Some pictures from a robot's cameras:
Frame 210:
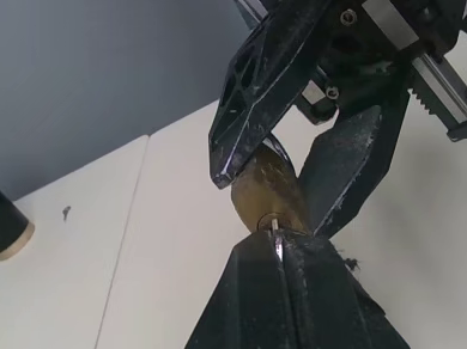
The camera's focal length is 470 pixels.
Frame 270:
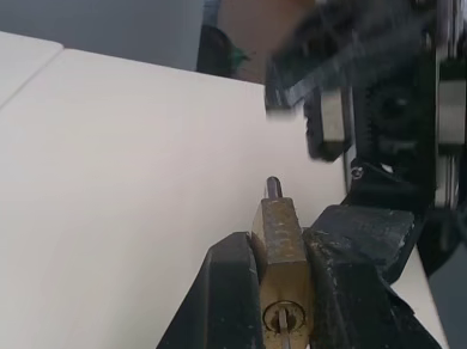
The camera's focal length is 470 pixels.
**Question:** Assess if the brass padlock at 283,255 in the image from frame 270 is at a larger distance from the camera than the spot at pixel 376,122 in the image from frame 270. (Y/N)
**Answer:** N

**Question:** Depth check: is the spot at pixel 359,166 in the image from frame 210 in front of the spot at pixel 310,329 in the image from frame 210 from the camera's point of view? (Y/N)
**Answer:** N

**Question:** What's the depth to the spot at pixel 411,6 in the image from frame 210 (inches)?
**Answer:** 5.3 in

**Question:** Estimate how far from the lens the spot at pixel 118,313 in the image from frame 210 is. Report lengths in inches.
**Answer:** 16.0 in

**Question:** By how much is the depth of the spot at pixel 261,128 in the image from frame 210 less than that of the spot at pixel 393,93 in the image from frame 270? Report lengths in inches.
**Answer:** 1.3 in

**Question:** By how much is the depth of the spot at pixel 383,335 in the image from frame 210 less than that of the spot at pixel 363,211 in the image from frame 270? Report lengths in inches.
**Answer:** 4.1 in

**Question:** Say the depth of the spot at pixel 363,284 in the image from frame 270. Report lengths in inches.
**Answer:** 2.9 in

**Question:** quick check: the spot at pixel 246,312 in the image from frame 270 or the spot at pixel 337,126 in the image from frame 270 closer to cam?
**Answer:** the spot at pixel 246,312 in the image from frame 270

